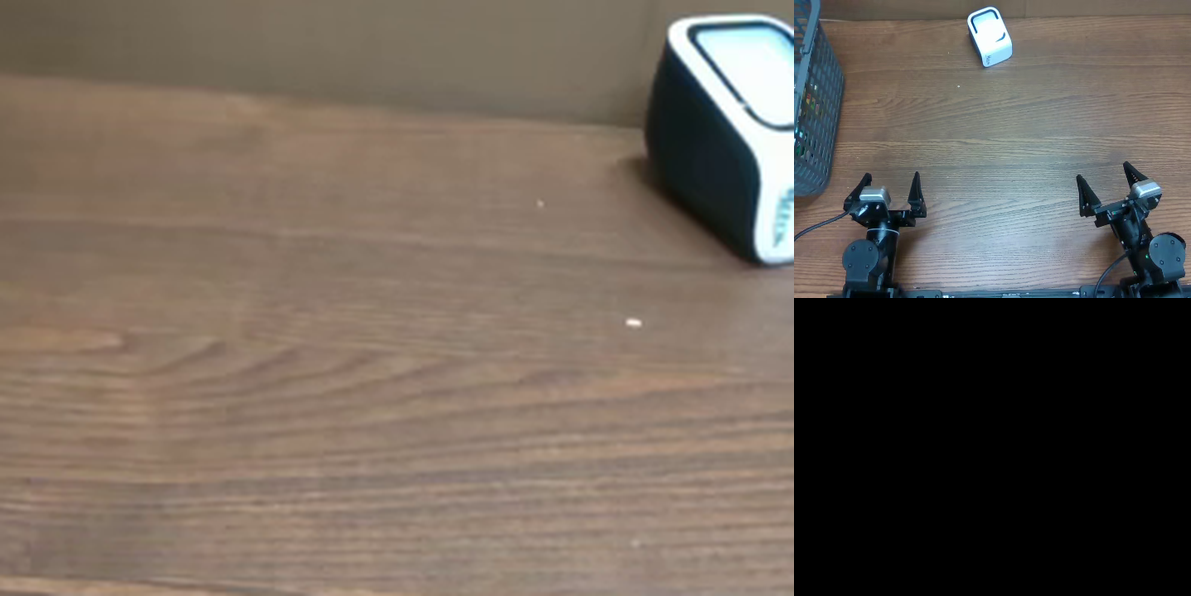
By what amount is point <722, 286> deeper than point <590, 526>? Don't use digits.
Fourteen centimetres.
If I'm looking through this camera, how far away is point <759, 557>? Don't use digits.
Thirty-three centimetres.
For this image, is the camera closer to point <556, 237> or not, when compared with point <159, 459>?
No.
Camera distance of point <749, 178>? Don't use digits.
Forty-eight centimetres.
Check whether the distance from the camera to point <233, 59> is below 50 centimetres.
No.
